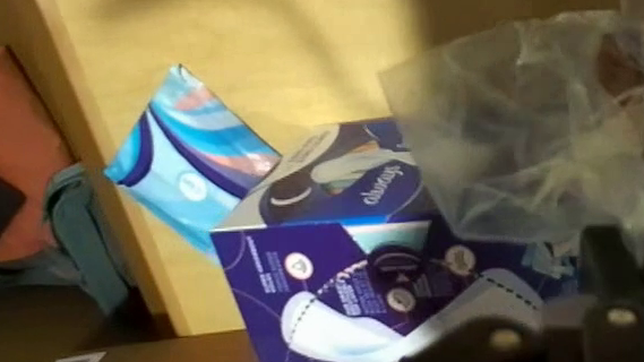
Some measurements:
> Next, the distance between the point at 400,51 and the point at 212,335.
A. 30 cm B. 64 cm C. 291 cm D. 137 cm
A
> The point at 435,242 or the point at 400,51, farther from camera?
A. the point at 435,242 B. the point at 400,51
B
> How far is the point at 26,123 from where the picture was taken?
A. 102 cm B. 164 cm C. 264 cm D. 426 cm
A
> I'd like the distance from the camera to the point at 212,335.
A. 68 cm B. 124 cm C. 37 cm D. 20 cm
A
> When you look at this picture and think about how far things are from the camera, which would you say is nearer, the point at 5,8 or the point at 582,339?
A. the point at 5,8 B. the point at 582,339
B
